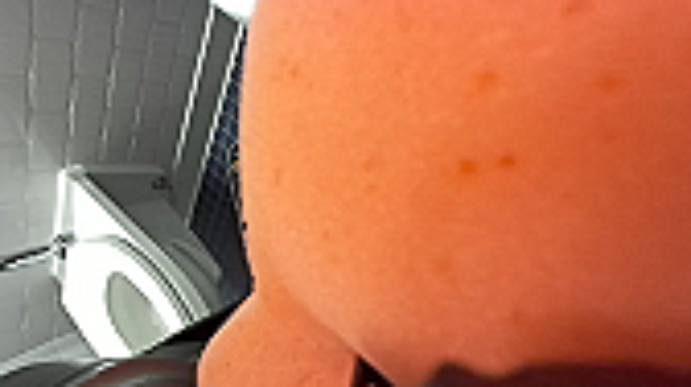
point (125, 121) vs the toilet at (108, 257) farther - Point (125, 121)
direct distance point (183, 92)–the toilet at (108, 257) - 22.5 in
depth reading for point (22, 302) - 44.5 in
